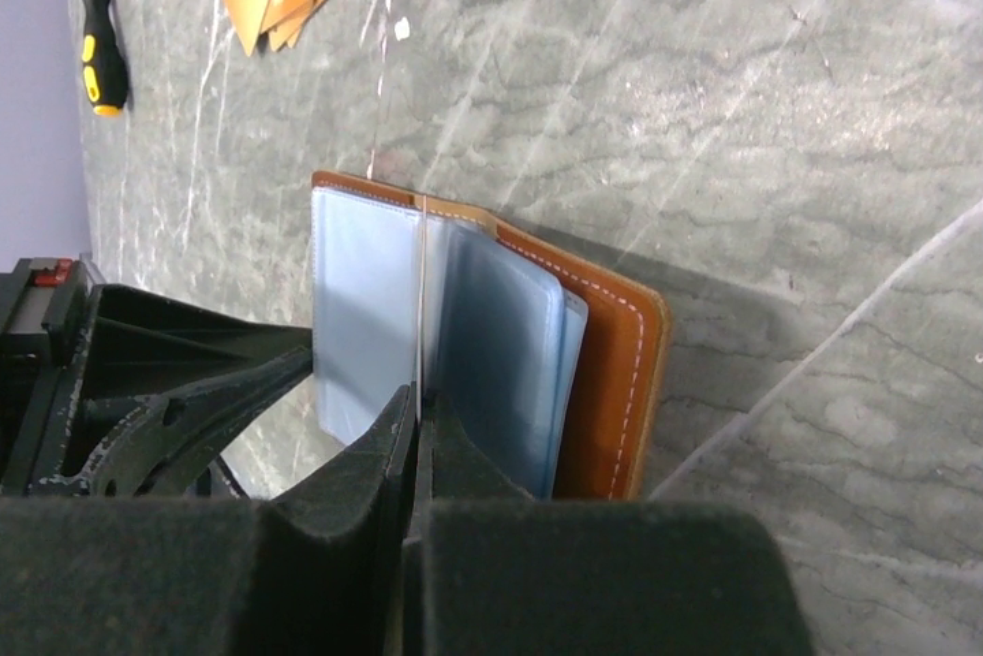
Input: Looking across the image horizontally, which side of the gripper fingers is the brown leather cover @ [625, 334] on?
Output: right
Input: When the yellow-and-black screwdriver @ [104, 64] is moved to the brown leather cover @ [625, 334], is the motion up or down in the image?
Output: down
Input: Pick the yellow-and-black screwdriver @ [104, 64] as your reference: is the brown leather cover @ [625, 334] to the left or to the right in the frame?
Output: right
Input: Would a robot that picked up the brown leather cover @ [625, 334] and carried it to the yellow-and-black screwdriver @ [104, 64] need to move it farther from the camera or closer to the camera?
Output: farther
